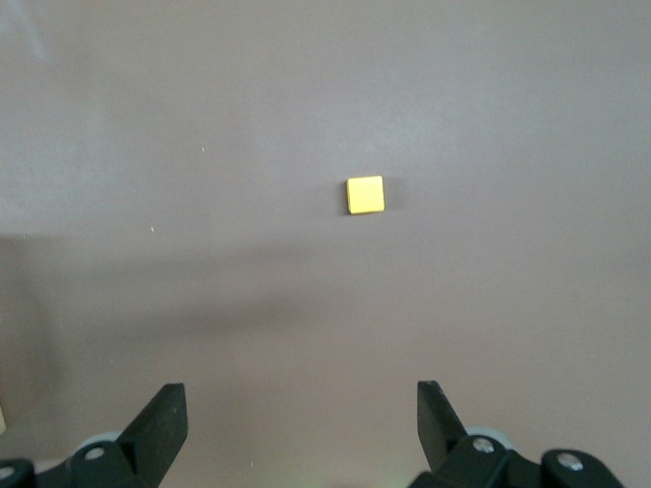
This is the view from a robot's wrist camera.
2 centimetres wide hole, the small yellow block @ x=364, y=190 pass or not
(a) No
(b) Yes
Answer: a
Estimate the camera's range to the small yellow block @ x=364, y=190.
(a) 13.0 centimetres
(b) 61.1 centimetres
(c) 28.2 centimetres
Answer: b
